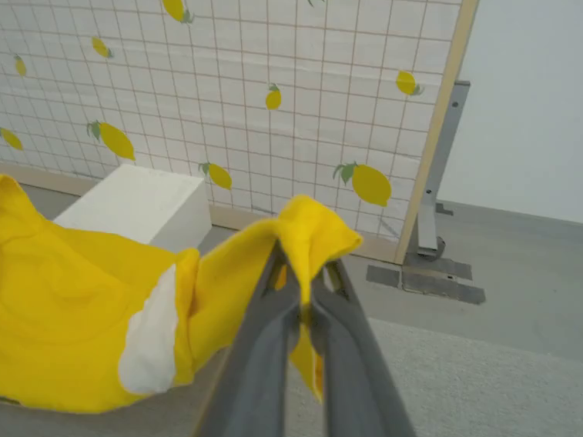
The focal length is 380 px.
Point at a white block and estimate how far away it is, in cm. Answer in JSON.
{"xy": [145, 205], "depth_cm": 79.4}
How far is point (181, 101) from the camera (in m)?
0.767
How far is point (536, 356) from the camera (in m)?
0.323
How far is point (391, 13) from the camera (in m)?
0.570
